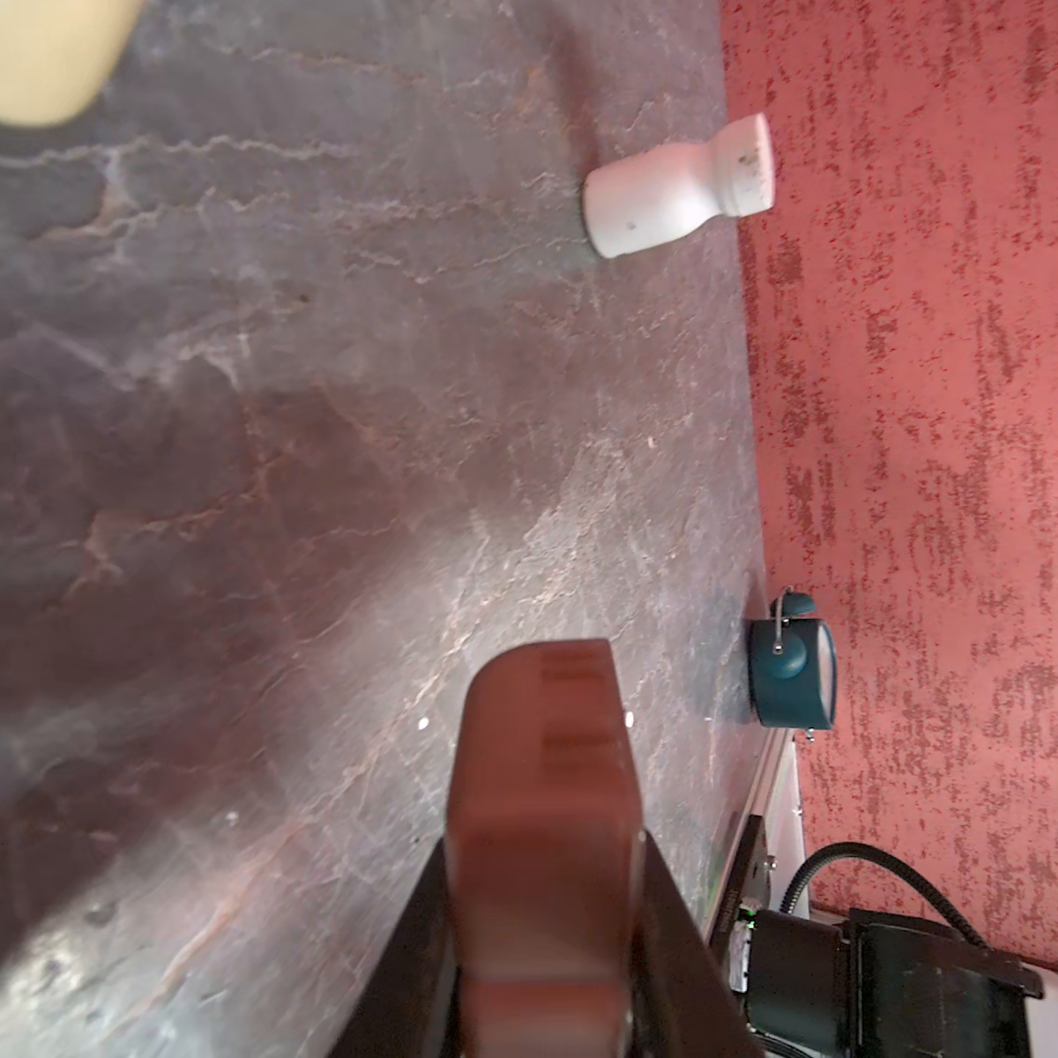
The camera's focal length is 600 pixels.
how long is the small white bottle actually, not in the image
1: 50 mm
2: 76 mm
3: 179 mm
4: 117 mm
2
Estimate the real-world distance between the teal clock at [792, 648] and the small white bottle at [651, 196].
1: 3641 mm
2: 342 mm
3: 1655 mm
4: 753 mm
2
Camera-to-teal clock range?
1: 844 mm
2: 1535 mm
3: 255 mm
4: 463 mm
4
